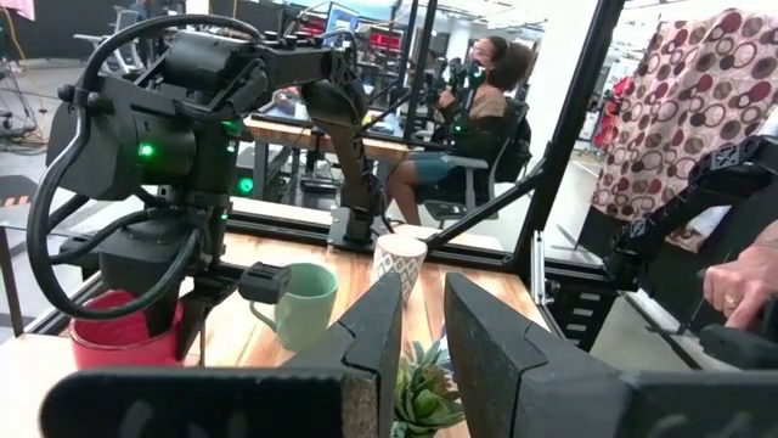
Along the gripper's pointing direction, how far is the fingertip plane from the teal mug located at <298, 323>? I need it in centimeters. About 34.8 cm.
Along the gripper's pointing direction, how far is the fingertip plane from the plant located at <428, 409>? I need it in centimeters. About 19.9 cm.
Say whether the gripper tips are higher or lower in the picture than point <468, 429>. Higher.
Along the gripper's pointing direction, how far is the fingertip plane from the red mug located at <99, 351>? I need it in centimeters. About 15.7 cm.
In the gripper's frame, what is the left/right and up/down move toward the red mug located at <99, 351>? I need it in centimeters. Left 24.2 cm, then down 14.5 cm.
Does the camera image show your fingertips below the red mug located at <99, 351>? No.
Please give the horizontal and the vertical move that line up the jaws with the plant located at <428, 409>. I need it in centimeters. Right 2.5 cm, then down 24.4 cm.
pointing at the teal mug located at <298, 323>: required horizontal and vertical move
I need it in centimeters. Left 13.5 cm, then down 24.8 cm.
